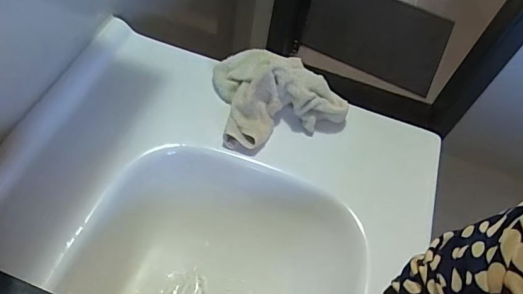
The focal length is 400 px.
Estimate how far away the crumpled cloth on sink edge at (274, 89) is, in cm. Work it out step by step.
Edges: (222, 100), (346, 101)
Actual size ≈ 15.9 cm
Size in pixels = sqrt((346 - 222)^2 + (101 - 100)^2) = 124 px
Depth = focal length * actual size / size in pixels = 400 * 15.9 / 124 = 51.3 cm
